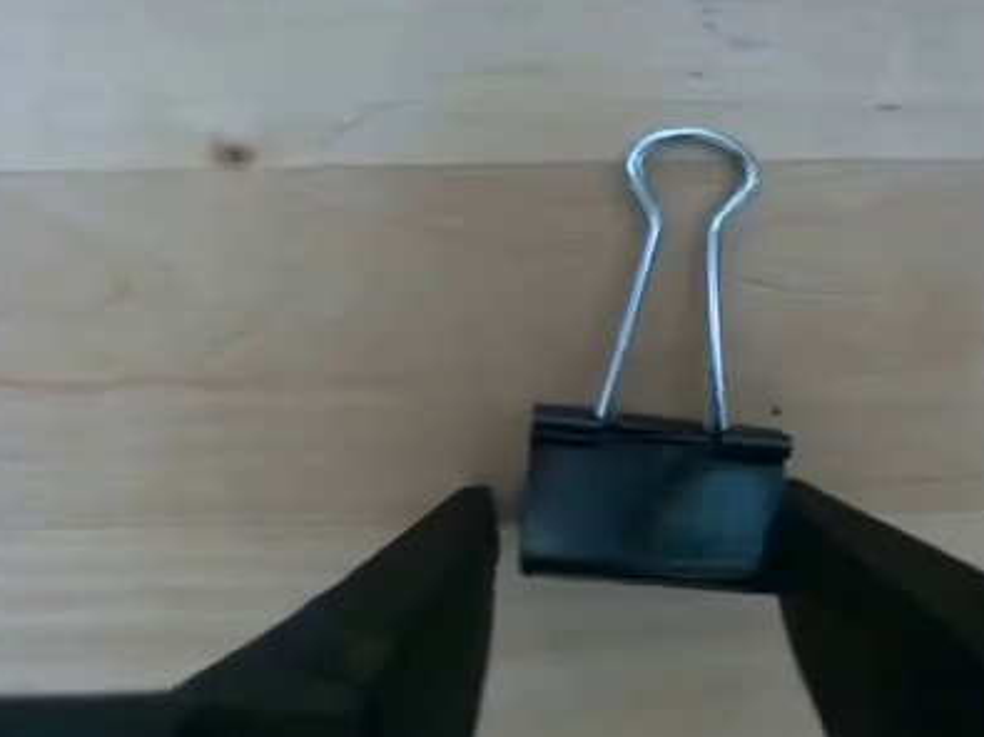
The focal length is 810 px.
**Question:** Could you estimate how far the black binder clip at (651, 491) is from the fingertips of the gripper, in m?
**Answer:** 0.013

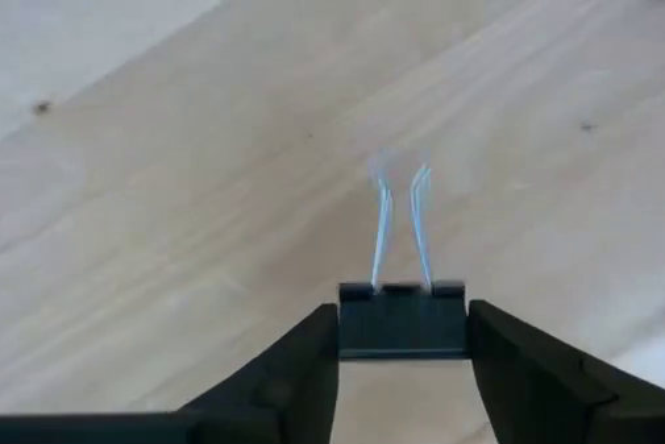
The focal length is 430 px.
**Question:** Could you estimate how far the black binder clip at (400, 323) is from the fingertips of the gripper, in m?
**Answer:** 0.010

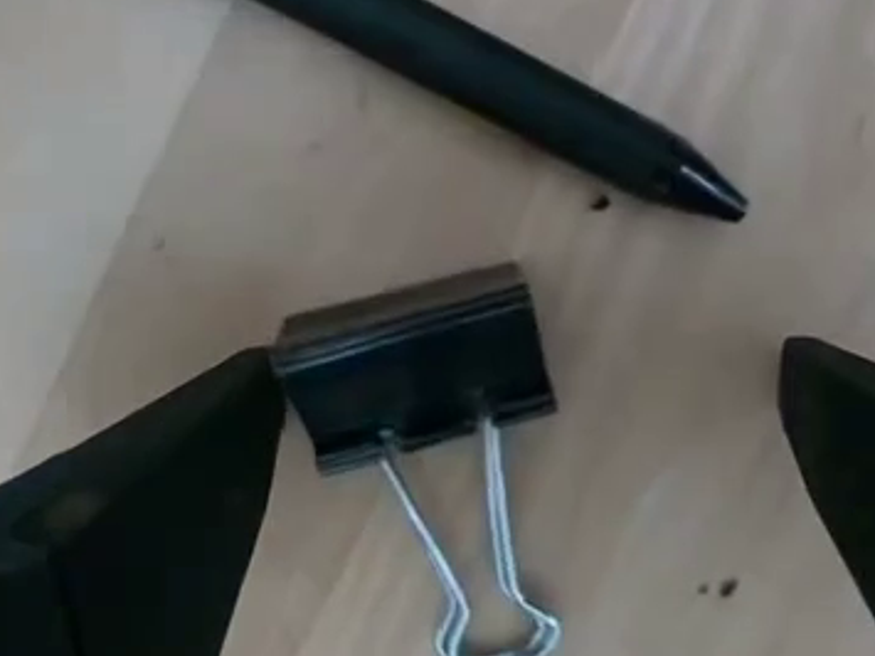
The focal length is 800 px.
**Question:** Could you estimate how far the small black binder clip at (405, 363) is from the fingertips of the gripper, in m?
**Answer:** 0.021

